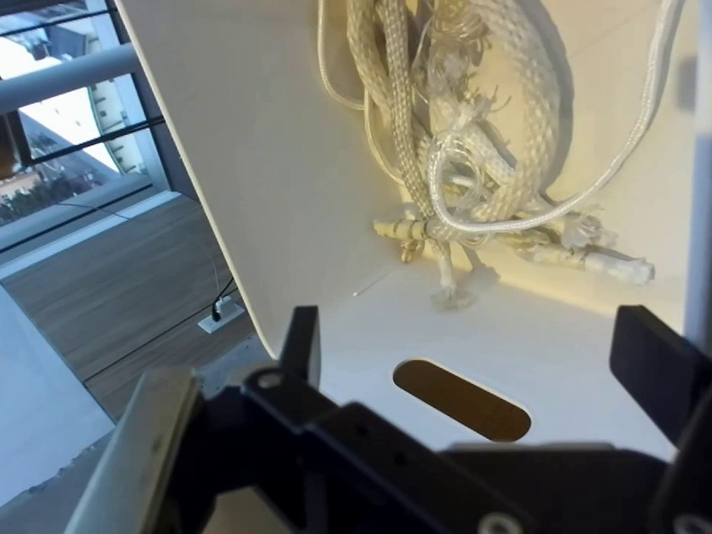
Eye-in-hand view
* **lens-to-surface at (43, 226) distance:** 261.4 centimetres.
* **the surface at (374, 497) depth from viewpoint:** 8.1 centimetres.
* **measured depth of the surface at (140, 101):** 258.4 centimetres.
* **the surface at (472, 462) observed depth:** 9.2 centimetres.
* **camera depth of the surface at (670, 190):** 27.5 centimetres.
